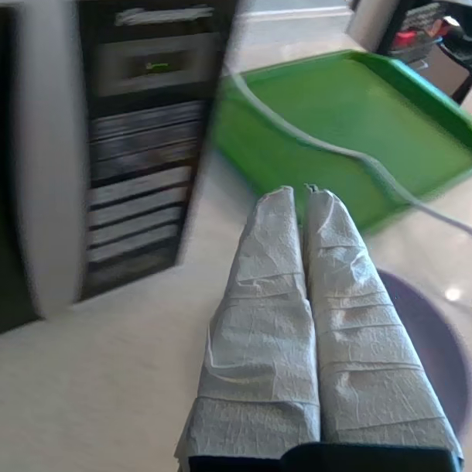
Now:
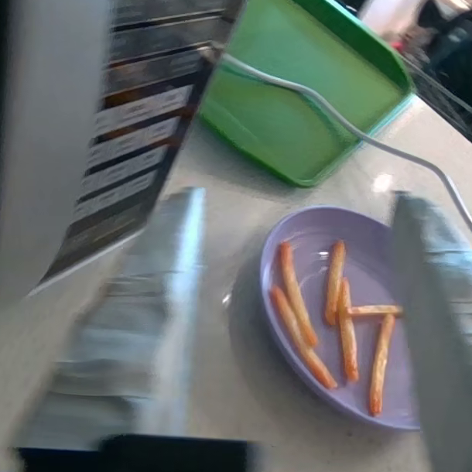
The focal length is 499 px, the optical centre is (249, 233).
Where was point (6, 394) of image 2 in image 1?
[50, 372]
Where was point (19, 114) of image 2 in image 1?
[34, 195]
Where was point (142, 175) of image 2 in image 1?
[158, 228]
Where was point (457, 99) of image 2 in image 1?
out of view
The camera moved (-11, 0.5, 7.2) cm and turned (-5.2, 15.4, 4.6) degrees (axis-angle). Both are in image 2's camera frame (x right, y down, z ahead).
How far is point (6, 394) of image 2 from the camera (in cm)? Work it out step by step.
Match in image 1: (50, 372)
Lens distortion: small
Without the rotation = (50, 372) rotated by (5.2, -15.4, -4.6) degrees = (-108, 365)
Shift in x = -108 − 6 = -114 px
Pixels from centre = -108 − 249 = -357 px
Depth = (focal length × move right − pixels from centre × move ahead) ÷ shift = (499 × (-11) − (-357) × 7.2) ÷ (-114) = (-5489 − (-2570.4)) ÷ (-114) = -2918.6 ÷ (-114) = 25.6 cm
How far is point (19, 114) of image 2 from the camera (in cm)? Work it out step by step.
Match in image 1: (34, 195)
Lens distortion: small
Without the rotation = (34, 195) rotated by (5.2, -15.4, -4.6) degrees = (-160, 165)
Shift in x = -160 − 19 = -179 px
Pixels from centre = -160 − 249 = -409 px
Depth = (focal length × move right − pixels from centre × move ahead) ÷ shift = (499 × (-11) − (-409) × 7.2) ÷ (-179) = (-5489 − (-2944.8)) ÷ (-179) = -2544.2 ÷ (-179) = 14.2 cm
